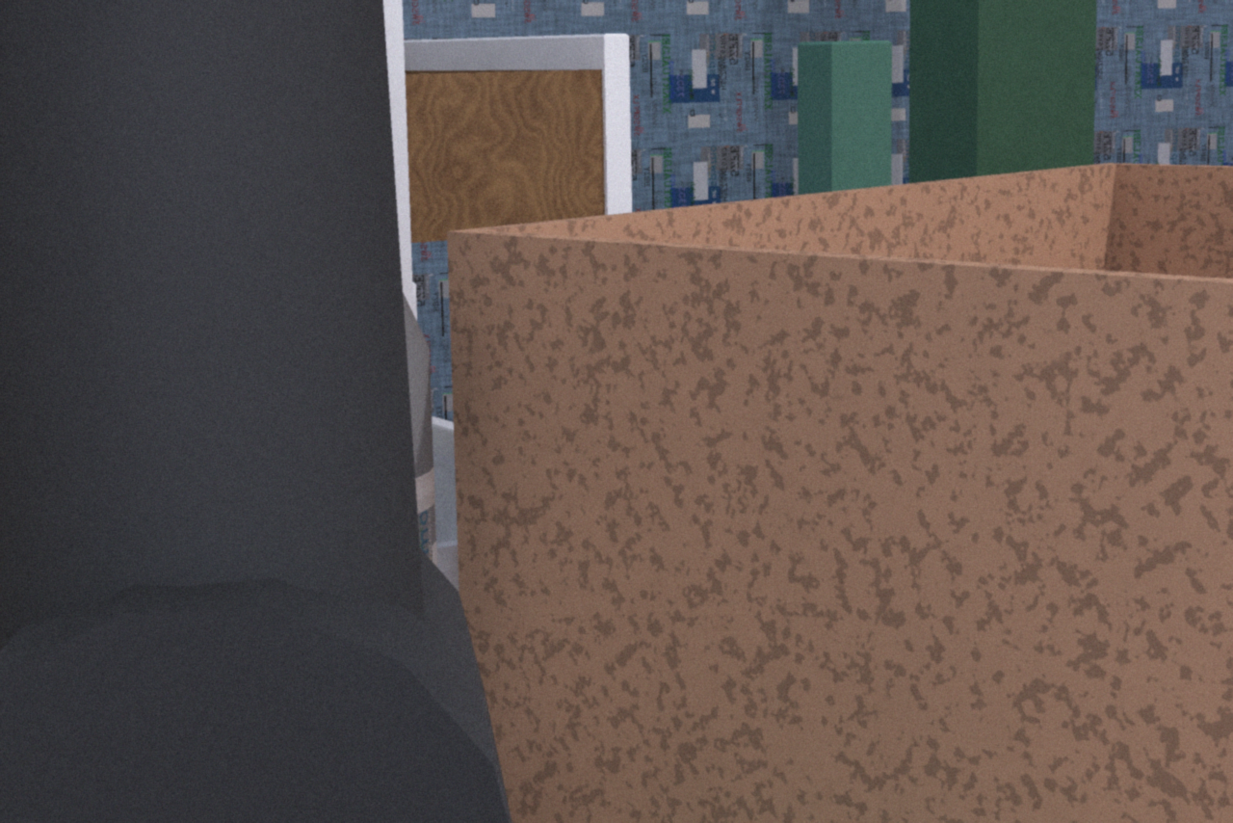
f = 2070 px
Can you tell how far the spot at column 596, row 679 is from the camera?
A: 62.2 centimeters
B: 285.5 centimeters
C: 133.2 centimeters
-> A: 62.2 centimeters
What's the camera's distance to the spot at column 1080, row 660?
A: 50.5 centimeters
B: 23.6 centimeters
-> A: 50.5 centimeters
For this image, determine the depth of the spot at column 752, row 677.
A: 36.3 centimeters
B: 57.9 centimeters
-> B: 57.9 centimeters
